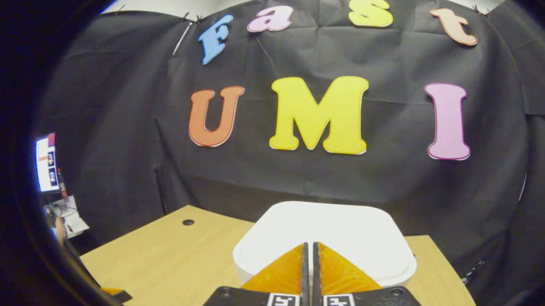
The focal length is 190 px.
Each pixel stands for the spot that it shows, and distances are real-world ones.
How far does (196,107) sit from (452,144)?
1.08 meters

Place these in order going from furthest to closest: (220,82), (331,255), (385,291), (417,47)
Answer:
1. (220,82)
2. (417,47)
3. (331,255)
4. (385,291)

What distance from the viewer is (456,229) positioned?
0.40m

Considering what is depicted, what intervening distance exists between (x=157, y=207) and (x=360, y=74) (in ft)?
4.36

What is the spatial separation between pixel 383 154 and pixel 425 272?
0.48m

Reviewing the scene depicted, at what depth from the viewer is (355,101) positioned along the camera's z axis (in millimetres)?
576

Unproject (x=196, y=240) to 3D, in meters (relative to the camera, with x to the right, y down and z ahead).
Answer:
(-0.301, 0.352, 0.586)

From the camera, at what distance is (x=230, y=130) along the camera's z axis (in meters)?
0.78

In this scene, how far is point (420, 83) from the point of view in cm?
45.6

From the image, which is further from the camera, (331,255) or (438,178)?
(438,178)

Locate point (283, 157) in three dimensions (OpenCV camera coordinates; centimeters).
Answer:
(4.0, 1.8, 71.2)

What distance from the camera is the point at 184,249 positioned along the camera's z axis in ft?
1.71

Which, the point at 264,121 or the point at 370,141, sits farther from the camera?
the point at 264,121

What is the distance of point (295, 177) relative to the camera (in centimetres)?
70.0

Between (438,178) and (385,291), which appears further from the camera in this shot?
(438,178)

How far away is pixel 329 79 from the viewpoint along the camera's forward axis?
1.986 feet

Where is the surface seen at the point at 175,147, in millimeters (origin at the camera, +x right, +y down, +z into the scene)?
(-524, -37, 900)

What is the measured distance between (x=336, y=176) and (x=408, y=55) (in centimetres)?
60.8

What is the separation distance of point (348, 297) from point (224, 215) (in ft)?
2.87

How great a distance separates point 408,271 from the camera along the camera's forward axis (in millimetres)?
114

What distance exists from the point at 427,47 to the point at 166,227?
1.32 m

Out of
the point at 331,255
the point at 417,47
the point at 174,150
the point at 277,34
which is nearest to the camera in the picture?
the point at 331,255

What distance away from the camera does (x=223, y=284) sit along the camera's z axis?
380 millimetres
